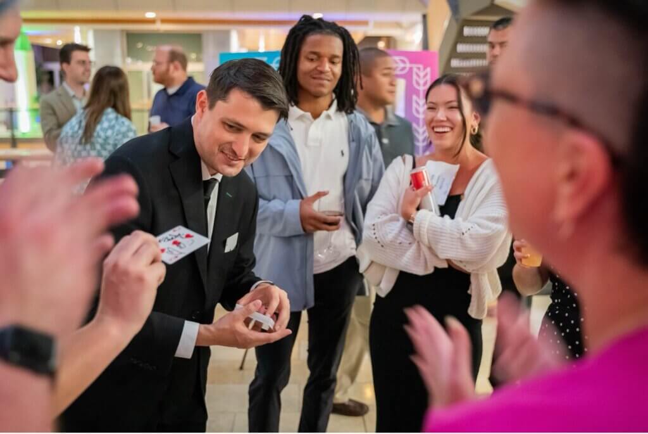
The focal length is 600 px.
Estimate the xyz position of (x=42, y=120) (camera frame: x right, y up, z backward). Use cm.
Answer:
(-224, 76, -476)

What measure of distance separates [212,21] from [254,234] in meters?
9.81

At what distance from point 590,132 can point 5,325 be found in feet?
1.99

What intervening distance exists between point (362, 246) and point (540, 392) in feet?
6.36

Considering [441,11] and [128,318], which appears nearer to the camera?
[128,318]

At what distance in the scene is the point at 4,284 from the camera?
1.97ft

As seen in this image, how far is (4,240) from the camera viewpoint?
1.96 feet

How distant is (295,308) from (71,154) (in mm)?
1995

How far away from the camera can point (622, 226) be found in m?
0.57

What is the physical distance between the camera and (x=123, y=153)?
5.53ft

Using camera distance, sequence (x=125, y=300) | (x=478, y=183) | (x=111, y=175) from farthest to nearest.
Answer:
(x=478, y=183) → (x=111, y=175) → (x=125, y=300)

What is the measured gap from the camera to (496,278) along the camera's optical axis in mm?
2309

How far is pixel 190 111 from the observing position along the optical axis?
464 centimetres

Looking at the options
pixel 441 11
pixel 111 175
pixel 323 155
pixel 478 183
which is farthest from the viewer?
pixel 441 11

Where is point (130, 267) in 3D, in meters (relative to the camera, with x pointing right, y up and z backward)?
(-0.33, -0.09, -1.02)

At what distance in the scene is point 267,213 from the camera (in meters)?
2.53

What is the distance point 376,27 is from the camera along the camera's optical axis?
11.4 meters

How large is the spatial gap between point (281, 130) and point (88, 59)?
10.1ft

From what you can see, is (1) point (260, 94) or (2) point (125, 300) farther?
(1) point (260, 94)

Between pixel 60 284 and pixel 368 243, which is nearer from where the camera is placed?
pixel 60 284

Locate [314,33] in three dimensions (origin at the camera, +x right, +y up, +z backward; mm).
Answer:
(-41, 808, -2652)

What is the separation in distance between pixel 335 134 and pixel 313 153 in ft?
0.49

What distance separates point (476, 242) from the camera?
6.95 ft
